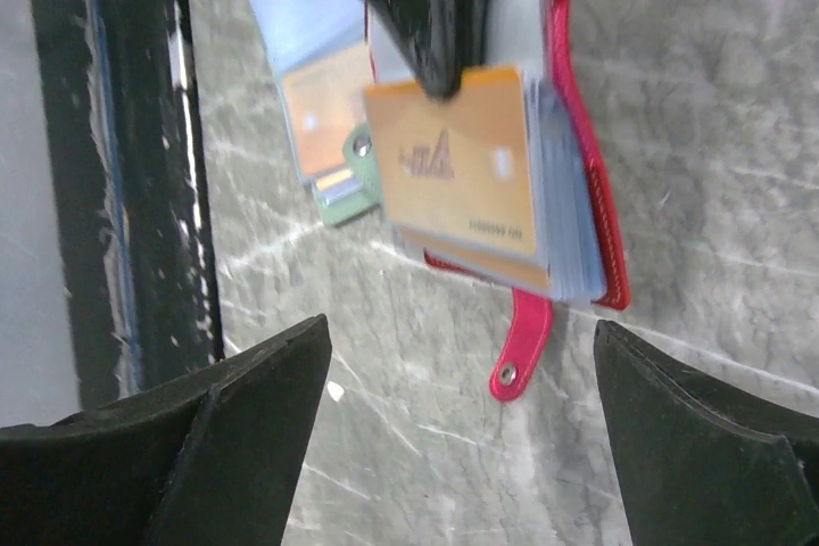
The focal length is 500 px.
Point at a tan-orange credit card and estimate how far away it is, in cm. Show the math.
Location: (322, 88)
Edge pixels: (323, 59), (343, 162)
Apparent size = √((343 - 323)² + (162 - 59)²) = 105 px
True size ≈ 5.2 cm
Distance from the camera = focal length · true size / apparent size = 500 · 5.2 / 105 = 24.8 cm
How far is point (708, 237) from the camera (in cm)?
20.0
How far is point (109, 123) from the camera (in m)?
0.30
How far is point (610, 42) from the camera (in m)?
0.21
